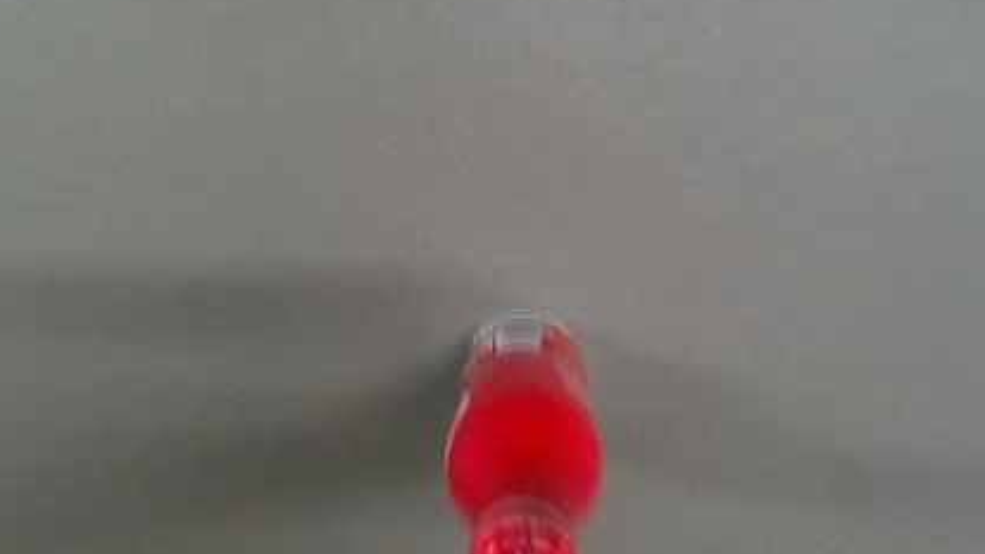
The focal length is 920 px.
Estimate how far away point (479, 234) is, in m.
0.366
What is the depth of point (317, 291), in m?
0.373
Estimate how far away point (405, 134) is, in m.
0.357
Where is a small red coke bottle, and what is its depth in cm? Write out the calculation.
Pixel: (526, 450)
Opposite edges: (448, 480), (600, 480)
Apparent size = 600 - 448 = 152 px
Actual size ≈ 4.4 cm
Depth = focal length × actual size / apparent size = 920 × 4.4 / 152 = 26.6 cm
